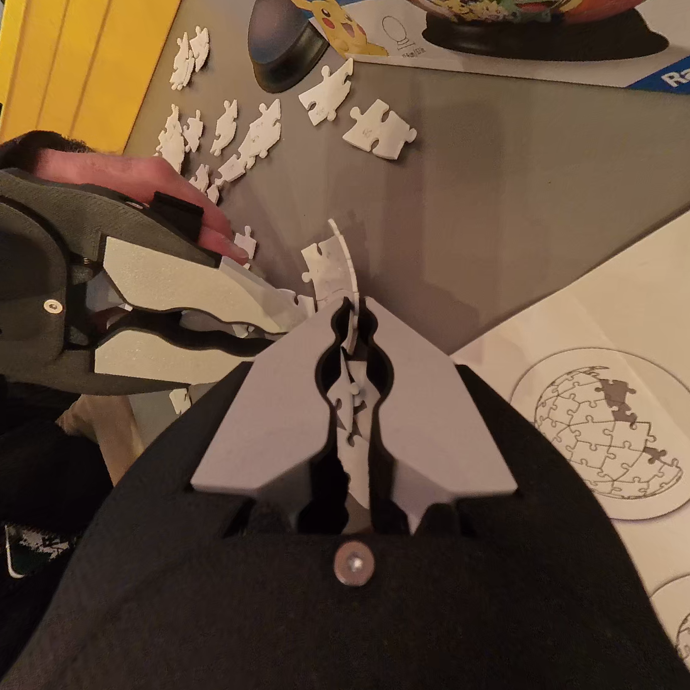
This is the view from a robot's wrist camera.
Of pixel column 410, row 419 and pixel column 598, row 225, which has the smaller depth?
pixel column 410, row 419
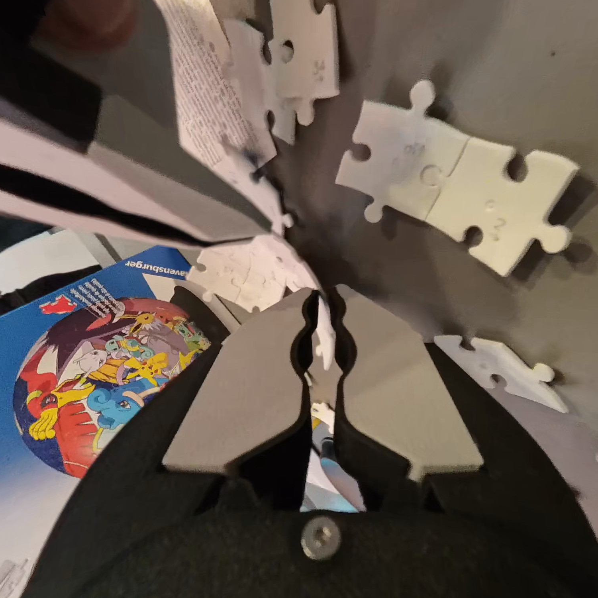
Of pixel column 284, row 15 and pixel column 113, row 305, which has the smaller depth?
pixel column 284, row 15
